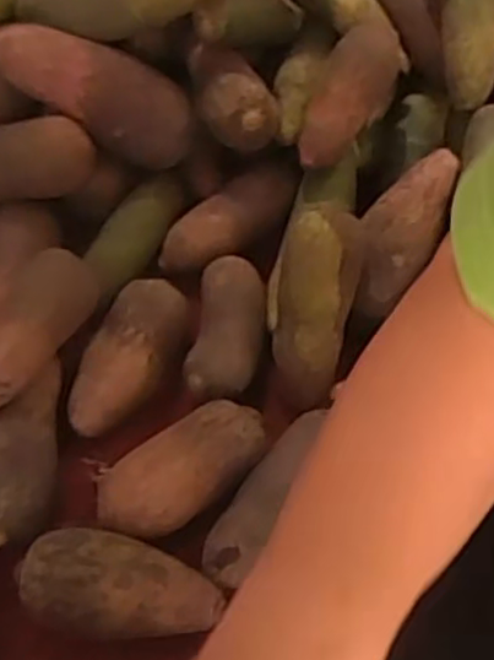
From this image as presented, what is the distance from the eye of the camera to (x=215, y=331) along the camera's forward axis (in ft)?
2.354

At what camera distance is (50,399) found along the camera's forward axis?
0.704m

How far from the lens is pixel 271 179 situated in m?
0.806

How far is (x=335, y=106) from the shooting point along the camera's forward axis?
0.762 meters

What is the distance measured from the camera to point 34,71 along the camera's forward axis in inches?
29.33

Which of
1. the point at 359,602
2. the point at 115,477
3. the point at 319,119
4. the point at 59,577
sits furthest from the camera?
the point at 319,119

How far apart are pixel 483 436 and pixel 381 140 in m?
0.609

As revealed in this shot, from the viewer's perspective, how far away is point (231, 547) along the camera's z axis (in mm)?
629

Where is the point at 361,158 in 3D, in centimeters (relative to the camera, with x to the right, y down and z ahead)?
(11.9, -17.5, 85.4)

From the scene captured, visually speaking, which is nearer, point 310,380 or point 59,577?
point 59,577

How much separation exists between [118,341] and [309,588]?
1.706 feet

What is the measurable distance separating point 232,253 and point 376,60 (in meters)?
0.221

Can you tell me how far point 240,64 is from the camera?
2.611 feet

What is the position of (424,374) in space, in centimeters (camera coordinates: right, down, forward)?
(6.2, 1.6, 27.8)

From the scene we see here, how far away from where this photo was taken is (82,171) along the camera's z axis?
2.607 ft

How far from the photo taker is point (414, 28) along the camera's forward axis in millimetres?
807

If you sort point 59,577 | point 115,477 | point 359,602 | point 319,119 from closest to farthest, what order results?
point 359,602 < point 59,577 < point 115,477 < point 319,119

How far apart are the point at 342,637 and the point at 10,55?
0.647m

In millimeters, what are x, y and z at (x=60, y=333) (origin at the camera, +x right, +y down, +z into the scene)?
(-162, 4, 716)

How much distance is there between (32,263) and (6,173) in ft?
0.339

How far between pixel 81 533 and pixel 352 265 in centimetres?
31.9

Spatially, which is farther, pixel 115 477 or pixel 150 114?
pixel 150 114
